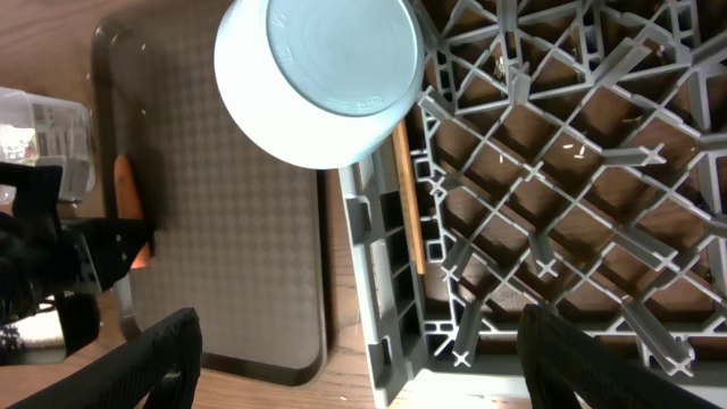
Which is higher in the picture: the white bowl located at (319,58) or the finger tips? In the picture, the white bowl located at (319,58) appears higher than the finger tips.
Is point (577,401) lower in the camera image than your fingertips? Yes.
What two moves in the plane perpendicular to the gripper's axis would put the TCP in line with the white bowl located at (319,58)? Move 2.0 centimeters left and 6.1 centimeters up.
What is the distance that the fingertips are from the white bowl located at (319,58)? The gap is 13.4 centimeters.
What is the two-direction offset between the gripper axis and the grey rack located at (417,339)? Move 4.6 centimeters right and 15.7 centimeters down.
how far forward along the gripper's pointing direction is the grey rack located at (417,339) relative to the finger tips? 15.8 centimeters more.
